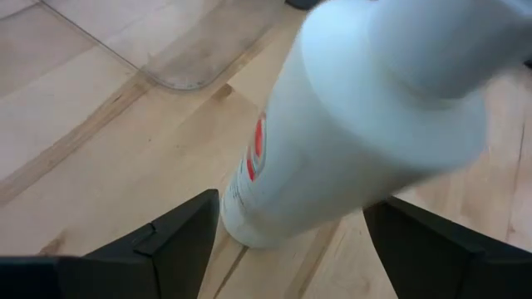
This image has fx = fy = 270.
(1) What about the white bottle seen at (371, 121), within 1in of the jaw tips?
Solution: nope
